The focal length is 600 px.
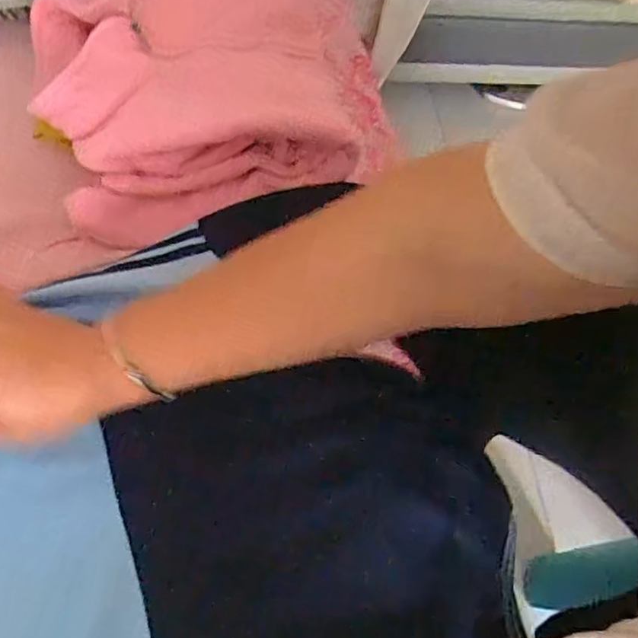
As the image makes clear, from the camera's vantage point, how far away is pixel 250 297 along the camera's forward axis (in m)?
0.337

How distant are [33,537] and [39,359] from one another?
110mm

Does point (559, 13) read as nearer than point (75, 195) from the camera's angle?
No

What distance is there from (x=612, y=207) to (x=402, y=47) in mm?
1351

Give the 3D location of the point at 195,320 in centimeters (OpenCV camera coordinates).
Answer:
(-7.2, 0.0, 34.8)

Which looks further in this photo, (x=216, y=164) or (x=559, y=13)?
(x=559, y=13)

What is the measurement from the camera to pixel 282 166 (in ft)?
1.650

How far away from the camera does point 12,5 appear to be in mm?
643

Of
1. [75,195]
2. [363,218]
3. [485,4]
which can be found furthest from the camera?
[485,4]

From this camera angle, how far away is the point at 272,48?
0.561m

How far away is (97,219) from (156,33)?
9.41 inches

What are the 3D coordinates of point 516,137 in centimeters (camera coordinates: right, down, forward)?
(8.4, -7.8, 25.6)

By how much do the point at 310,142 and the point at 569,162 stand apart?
0.288 meters

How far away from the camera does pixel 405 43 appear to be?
1.416m

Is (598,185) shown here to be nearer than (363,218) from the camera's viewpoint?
Yes

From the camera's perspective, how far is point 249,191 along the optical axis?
0.508m

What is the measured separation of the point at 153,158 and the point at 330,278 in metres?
0.236

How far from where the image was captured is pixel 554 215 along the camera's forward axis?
249 mm

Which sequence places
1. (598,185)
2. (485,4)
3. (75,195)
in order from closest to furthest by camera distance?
(598,185), (75,195), (485,4)

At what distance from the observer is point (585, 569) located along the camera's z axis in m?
0.722

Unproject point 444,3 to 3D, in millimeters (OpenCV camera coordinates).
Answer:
(272, -689, 1293)

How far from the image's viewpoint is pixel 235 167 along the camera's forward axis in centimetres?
49.3

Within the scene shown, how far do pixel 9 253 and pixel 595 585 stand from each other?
717 mm
